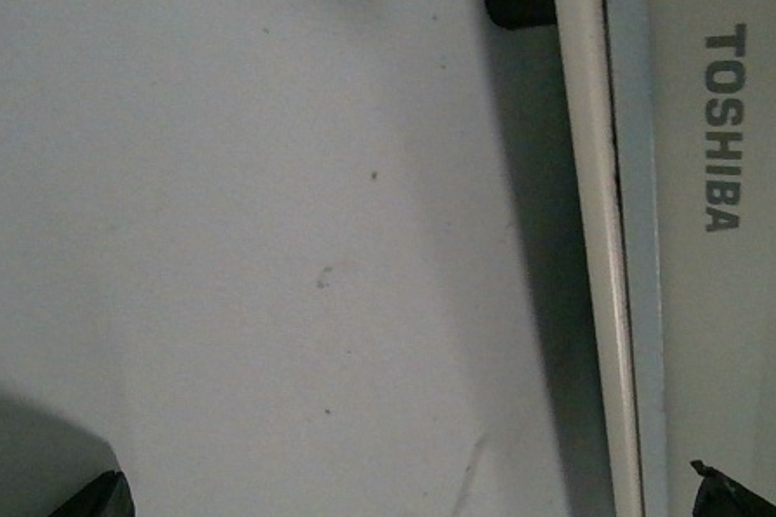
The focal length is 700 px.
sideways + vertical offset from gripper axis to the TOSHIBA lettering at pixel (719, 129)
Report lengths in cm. Right 5.9 cm; up 4.0 cm
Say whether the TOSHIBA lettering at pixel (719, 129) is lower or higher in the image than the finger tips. Higher
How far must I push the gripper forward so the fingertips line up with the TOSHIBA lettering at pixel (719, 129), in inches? 1.8 in
